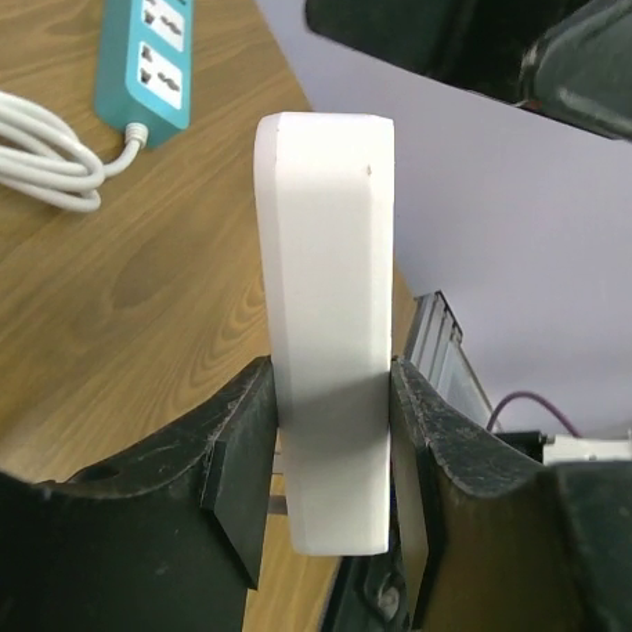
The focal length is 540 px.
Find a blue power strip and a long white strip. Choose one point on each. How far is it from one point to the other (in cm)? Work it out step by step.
Blue power strip: at (144, 75), depth: about 33.1 cm
Long white strip: at (325, 165), depth: about 11.1 cm
Difference across the image: about 16.8 cm
Depth difference = 33.1 - 11.1 = 22.0 cm
Total distance = sqrt(difference across the image^2 + depth difference^2) = sqrt(16.8^2 + 22.0^2) = 27.7 cm
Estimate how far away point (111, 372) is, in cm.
29.2
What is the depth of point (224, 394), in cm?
11.3
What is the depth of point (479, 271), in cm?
71.2
